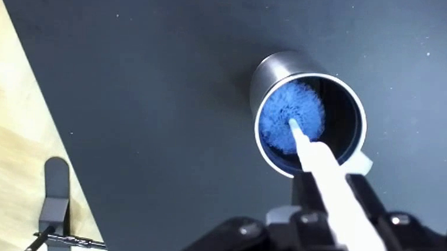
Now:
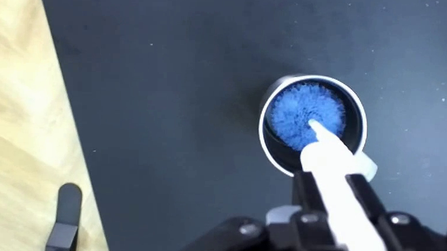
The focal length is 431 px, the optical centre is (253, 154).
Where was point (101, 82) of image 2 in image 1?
[69, 62]
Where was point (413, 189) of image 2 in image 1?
[401, 148]
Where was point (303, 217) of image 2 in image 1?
on the gripper
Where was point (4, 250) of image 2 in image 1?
out of view
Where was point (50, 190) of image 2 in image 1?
[36, 166]
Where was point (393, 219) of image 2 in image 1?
on the gripper
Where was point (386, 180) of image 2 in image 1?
[374, 141]
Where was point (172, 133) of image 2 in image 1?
[150, 109]
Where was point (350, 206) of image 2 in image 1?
on the gripper
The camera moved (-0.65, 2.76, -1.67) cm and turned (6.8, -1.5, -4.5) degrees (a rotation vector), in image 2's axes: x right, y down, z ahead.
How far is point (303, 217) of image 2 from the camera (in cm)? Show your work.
Same point in image 1: it moves with the camera, so can't triangulate
Estimated depth ≈ 12.8 cm
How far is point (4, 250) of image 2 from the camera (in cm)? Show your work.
Same point in image 1: out of view, so can't triangulate
Estimated depth ≈ 139.5 cm
